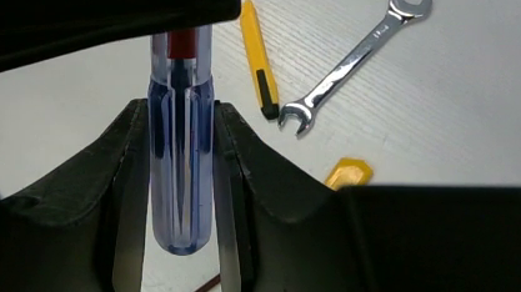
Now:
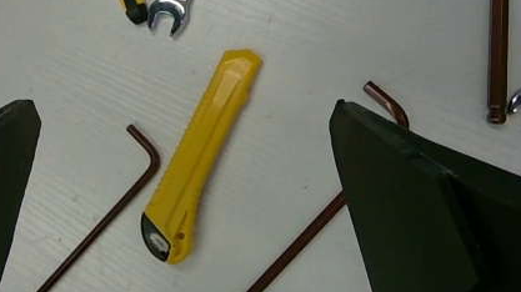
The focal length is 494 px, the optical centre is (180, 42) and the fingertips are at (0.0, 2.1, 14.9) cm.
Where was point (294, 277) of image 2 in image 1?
out of view
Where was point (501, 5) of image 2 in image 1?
out of view
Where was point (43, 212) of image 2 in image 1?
[160, 262]
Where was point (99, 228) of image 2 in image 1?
[206, 288]
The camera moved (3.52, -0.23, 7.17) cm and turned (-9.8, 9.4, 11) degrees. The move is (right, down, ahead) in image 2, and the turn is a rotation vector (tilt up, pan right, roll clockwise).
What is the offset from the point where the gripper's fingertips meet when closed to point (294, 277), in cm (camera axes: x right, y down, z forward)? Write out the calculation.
Same point in image 1: out of view, so can't triangulate
Estimated depth ≈ 26.3 cm
Right of the camera = (x - centre x) · depth / focal length = (294 - 180) · 26.3 / 494 = 6.1 cm
Down from the camera = (y - centre y) · depth / focal length = (277 - 42) · 26.3 / 494 = 12.5 cm
From the fingertips = (right, down, depth) - fingertips = (6.1, 12.5, 26.3) - (0.0, 2.1, 14.9) = (6.1, 10.4, 11.4) cm
Would the fingertips close on that exact spot? no
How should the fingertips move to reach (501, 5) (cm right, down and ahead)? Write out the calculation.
Same point in image 1: out of view, so can't triangulate
Estimated depth ≈ 25.6 cm
Right of the camera ≈ 16.9 cm
Down from the camera ≈ -2.0 cm
From the fingertips = (right, down, depth) - fingertips = (16.9, -2.0, 25.6) - (0.0, 2.1, 14.9) = (16.9, -4.1, 10.7) cm
Would the fingertips close on that exact spot? no
